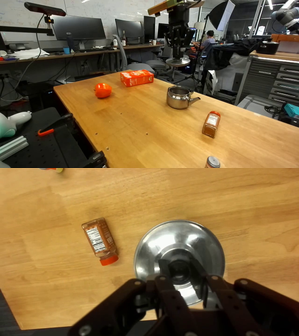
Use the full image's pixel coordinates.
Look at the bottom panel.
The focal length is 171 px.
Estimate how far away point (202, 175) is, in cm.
35.6
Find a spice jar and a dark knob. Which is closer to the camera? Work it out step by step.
Spice jar: pixel (100, 238), depth ~ 38.2 cm
Dark knob: pixel (179, 271), depth ~ 16.6 cm
Comparison: 16.6 < 38.2
Closer: dark knob
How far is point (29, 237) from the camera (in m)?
0.453
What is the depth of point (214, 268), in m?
0.183
